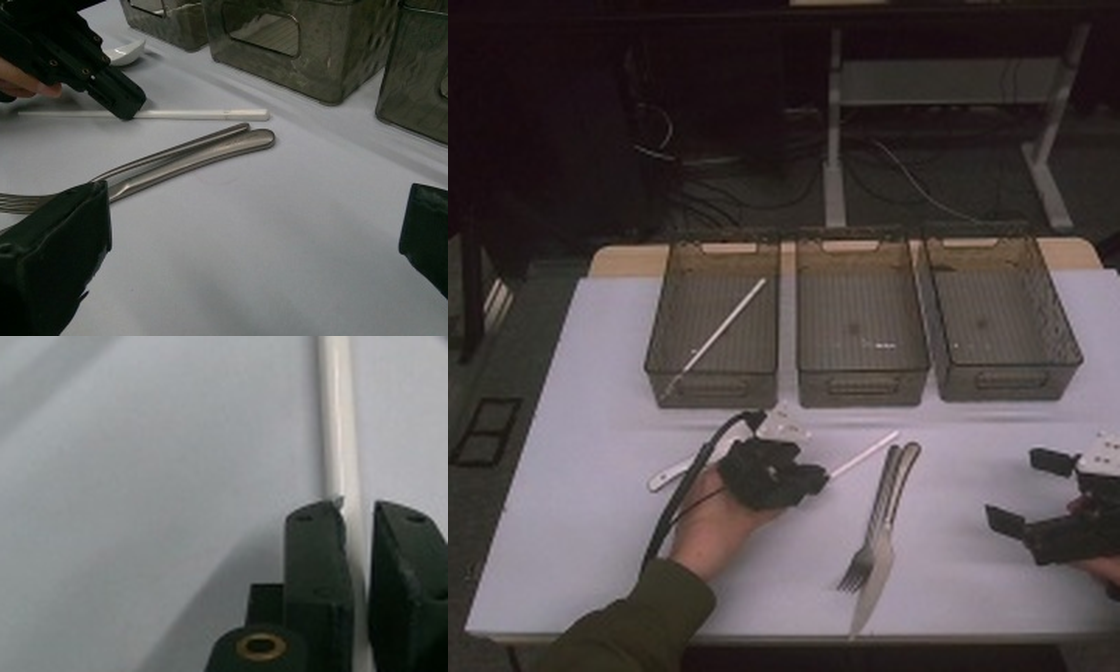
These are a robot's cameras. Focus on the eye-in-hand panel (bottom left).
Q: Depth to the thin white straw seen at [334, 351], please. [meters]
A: 0.138 meters.
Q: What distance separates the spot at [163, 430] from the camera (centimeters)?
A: 12.9 centimeters.
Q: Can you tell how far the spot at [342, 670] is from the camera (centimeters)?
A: 7.6 centimeters.
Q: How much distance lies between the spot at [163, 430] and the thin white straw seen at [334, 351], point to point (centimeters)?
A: 4.4 centimeters.
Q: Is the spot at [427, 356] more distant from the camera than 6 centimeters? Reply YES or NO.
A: YES.
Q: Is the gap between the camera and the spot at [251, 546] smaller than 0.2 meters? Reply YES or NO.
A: YES.
